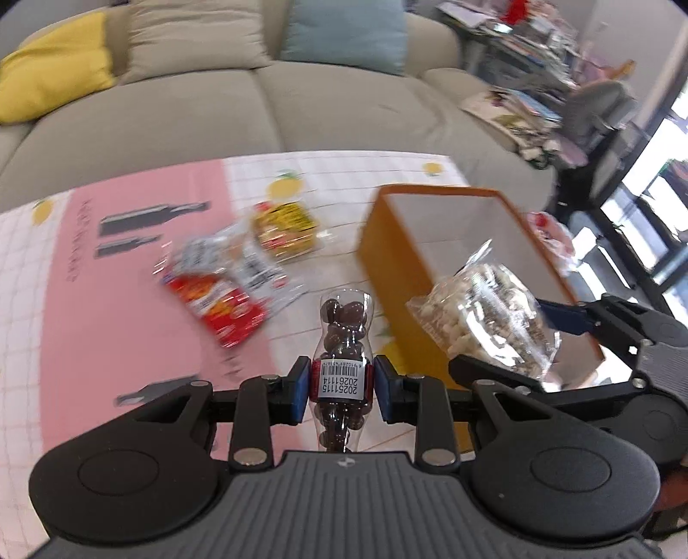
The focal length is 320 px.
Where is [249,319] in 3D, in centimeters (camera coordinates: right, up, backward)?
(-10.5, -3.4, -33.7)

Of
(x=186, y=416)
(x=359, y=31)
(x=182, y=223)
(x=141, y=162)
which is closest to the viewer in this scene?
(x=186, y=416)

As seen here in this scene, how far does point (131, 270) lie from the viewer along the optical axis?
13.35 inches

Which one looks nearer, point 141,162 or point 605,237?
point 141,162

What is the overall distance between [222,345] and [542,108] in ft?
4.22

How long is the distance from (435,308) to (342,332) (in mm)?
53

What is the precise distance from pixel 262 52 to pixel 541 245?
3.064 ft

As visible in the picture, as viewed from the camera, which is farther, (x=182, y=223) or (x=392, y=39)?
(x=392, y=39)

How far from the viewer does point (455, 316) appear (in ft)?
0.52

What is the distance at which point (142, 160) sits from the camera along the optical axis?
0.46 meters

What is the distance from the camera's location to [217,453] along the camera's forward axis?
25.7 cm

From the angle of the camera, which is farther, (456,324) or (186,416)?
(456,324)

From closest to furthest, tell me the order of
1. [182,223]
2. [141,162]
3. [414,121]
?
[182,223], [141,162], [414,121]

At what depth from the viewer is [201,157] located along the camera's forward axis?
0.50 meters

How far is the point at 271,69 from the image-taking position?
2.554 ft

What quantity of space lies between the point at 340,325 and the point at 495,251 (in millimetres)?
395

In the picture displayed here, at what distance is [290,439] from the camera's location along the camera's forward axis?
28.3cm

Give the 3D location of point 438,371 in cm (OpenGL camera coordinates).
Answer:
(9.0, -8.1, -29.7)

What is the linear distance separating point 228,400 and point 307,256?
0.34 m

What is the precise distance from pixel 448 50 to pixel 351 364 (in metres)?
1.58

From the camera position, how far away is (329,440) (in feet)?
0.42

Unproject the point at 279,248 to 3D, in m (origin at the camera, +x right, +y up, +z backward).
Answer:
(-0.080, 0.047, -0.382)

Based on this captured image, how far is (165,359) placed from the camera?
0.29 metres
